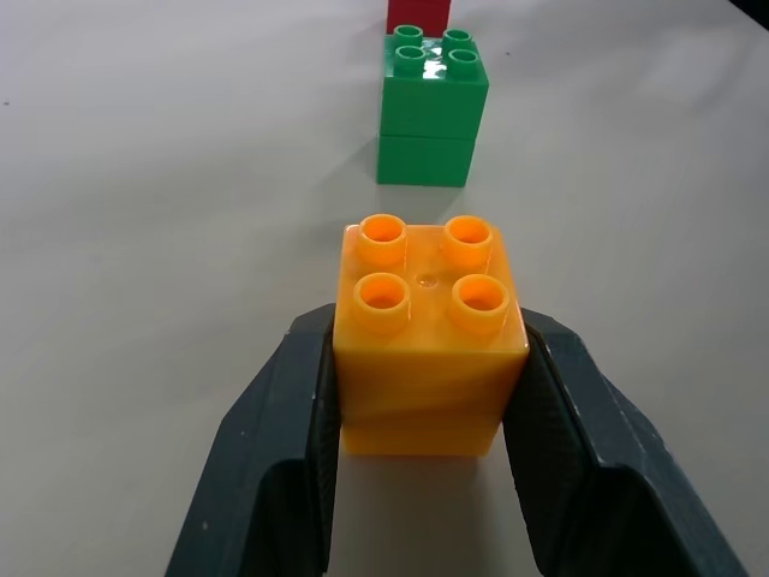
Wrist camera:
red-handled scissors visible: No
